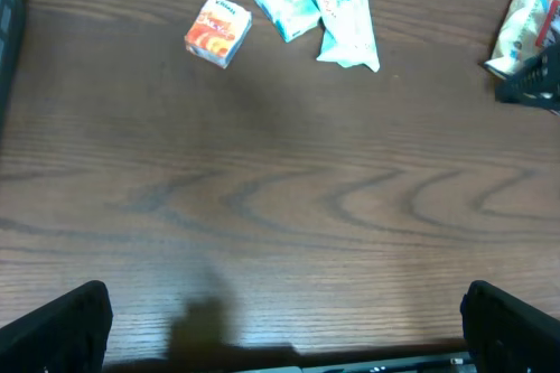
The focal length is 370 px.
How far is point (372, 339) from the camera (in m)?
0.404
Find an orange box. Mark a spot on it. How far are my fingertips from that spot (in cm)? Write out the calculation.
Where the fingertips would meet: at (278, 303), depth ≈ 9.5 cm
Orange box: at (224, 21), depth ≈ 42.1 cm
Forward = object depth − fingertip depth = 42.1 − 9.5 = 32.6 cm
Right of the fingertips ≈ -6.6 cm
Down from the fingertips ≈ -21.1 cm
Straight-line distance = √(forward² + right² + down²) = √(32.6² + (-6.6)² + (-21.1)²) = 39.4 cm
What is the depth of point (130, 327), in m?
0.363
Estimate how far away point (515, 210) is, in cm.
47.1
